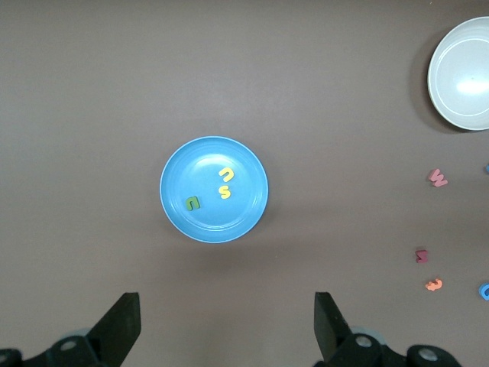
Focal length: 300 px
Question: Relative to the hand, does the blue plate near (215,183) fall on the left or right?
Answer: left

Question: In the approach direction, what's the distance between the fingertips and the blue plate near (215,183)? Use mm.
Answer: 400 millimeters

